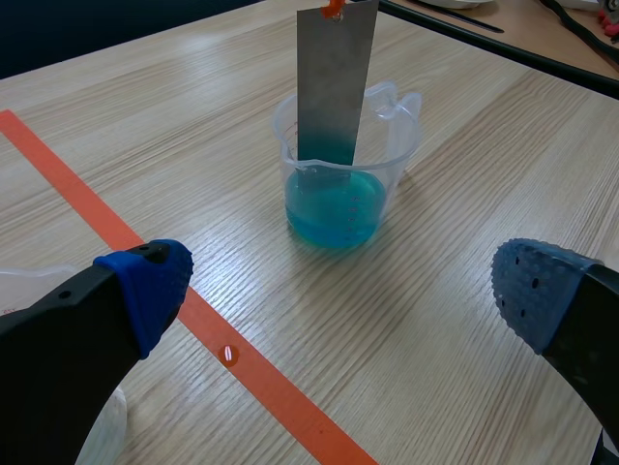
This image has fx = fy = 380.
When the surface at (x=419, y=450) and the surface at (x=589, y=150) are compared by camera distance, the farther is the surface at (x=589, y=150).
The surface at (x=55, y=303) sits 7.0 centimeters from the camera.
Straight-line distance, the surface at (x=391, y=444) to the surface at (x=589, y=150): 37.1 centimeters.
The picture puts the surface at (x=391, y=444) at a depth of 20.1 centimeters.
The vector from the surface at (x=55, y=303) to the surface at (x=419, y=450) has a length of 19.4 centimeters.
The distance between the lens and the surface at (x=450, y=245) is 29.4 centimeters.
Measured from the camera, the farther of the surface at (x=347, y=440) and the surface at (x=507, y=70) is the surface at (x=507, y=70).
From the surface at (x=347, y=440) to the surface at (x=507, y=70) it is 51.0 centimeters.
